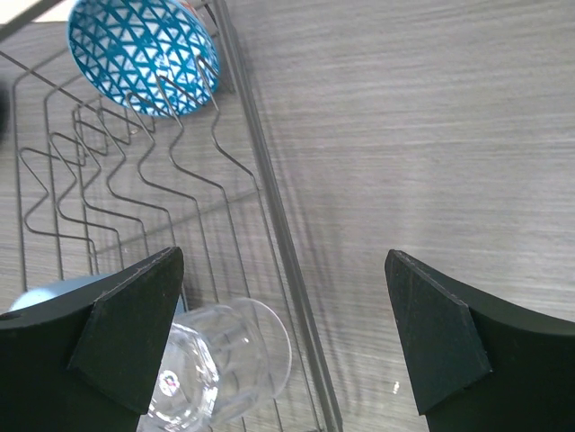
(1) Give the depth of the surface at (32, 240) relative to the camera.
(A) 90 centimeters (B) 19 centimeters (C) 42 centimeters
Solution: (C) 42 centimeters
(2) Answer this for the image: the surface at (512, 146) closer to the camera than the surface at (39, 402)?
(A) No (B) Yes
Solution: (A) No
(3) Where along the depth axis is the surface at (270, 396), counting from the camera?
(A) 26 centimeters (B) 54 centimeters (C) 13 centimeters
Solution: (A) 26 centimeters
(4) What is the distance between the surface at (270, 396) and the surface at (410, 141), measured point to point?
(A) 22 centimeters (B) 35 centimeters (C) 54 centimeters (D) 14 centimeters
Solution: (A) 22 centimeters
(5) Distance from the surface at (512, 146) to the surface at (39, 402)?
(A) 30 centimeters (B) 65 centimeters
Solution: (A) 30 centimeters
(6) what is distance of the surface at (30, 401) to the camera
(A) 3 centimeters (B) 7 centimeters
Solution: (B) 7 centimeters
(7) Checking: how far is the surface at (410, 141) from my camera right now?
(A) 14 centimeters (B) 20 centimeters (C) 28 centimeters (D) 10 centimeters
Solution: (C) 28 centimeters
